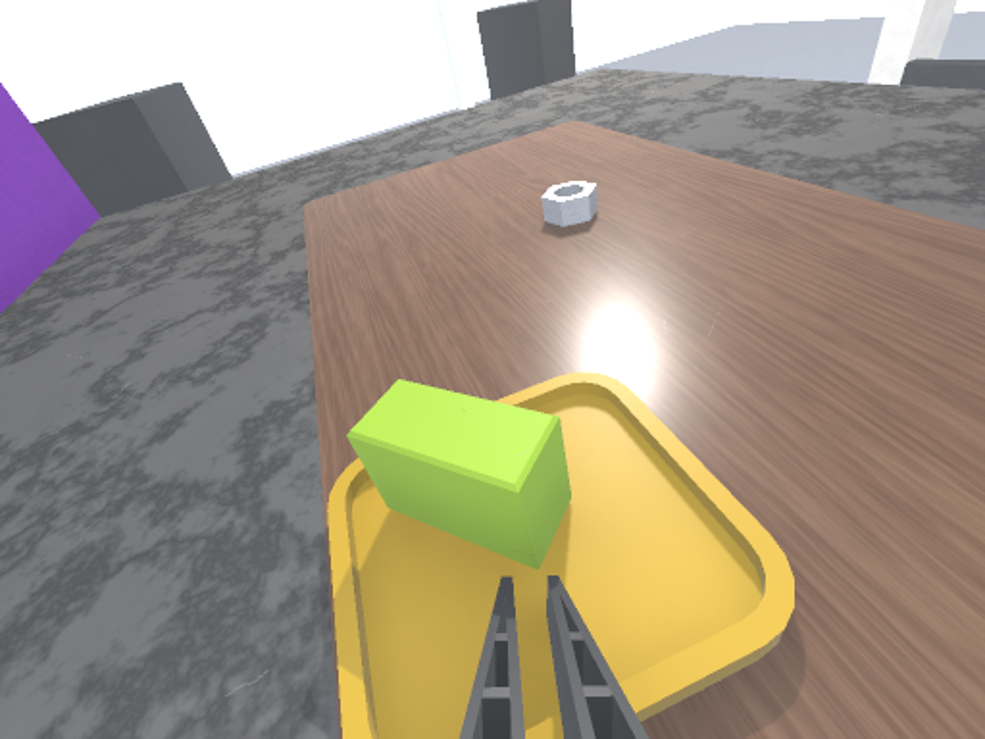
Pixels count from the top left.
Query: Lateral offset, tool tip to the tray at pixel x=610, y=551, in inches? Answer in JSON. Positive means right.
Result: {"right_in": 1.1}
Query: What is the lateral distance, with direction, from the gripper tips to the nut, in inches? Answer in JSON. Count right as positive.
Result: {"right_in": 1.9}
Query: Which one's closer to my fingers, point x=978, y=460 or the block? Answer in JSON.
Result: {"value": "block"}
Query: How much must you move, and which ways, to put your fingers on point x=780, y=245, in inches? Answer in JSON. Count right and down and forward as positive.
Result: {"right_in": 6.5, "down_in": -4.5, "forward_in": 6.7}
Query: Left/right offset of point x=789, y=356 with respect to the end effector, in inches? Answer in JSON. Use signs: + is right.
Result: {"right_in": 4.9}
Query: Depth to the nut, please. [inches] Answer in JSON.
Result: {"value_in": 14.1}
